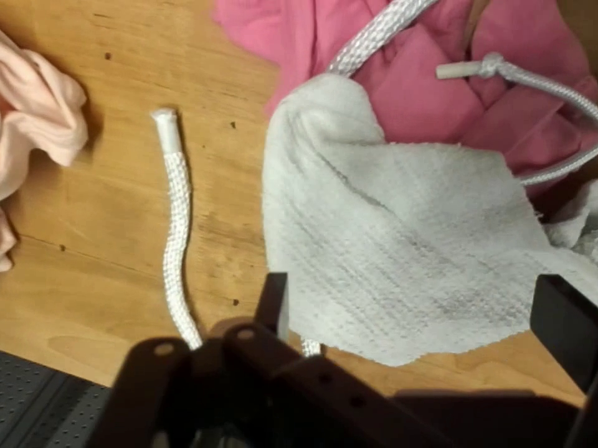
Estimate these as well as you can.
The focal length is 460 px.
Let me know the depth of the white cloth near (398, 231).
22.0cm

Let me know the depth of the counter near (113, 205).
36.3cm

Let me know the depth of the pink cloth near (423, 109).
23.7cm

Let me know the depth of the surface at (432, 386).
35.6cm

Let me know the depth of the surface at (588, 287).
22.4cm

